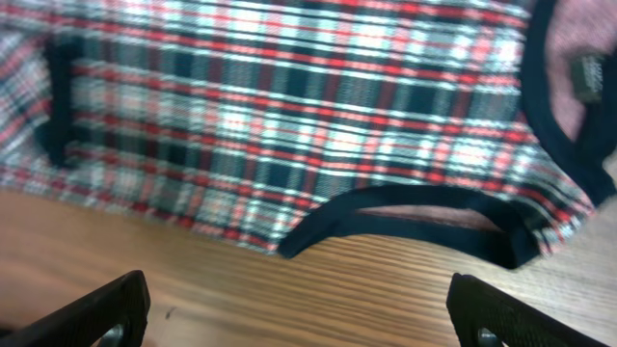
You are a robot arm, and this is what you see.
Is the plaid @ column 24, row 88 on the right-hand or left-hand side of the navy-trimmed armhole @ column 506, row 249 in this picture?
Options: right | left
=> left
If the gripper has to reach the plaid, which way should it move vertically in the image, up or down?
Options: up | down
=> up
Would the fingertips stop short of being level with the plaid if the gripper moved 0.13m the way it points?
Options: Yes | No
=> Yes
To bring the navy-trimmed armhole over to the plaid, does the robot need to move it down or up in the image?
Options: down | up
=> up
